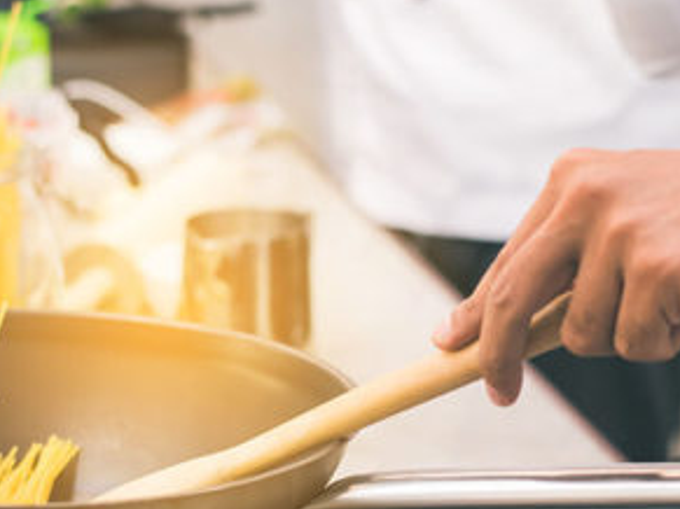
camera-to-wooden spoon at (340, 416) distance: 118.6 cm
